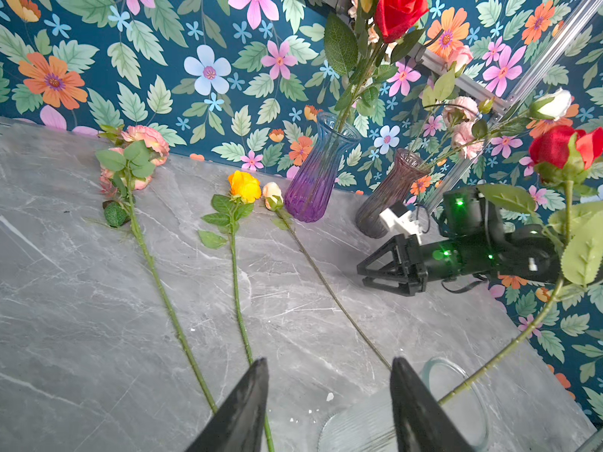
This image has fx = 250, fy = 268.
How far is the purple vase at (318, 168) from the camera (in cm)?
54.9
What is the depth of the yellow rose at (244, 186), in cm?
51.4
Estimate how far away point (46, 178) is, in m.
0.41
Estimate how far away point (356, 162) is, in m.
0.81
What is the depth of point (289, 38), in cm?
53.6
